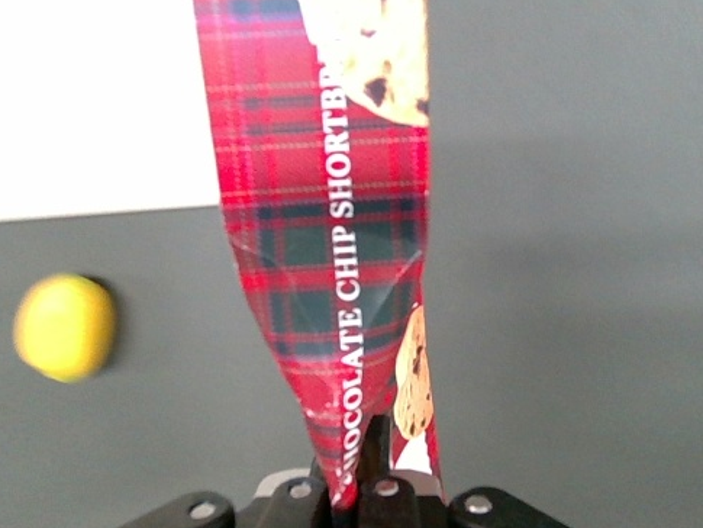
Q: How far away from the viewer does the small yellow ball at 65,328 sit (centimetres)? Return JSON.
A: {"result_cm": 43.9}
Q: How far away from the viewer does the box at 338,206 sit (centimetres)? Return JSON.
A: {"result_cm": 10.2}
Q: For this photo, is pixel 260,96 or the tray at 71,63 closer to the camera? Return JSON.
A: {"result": "pixel 260,96"}
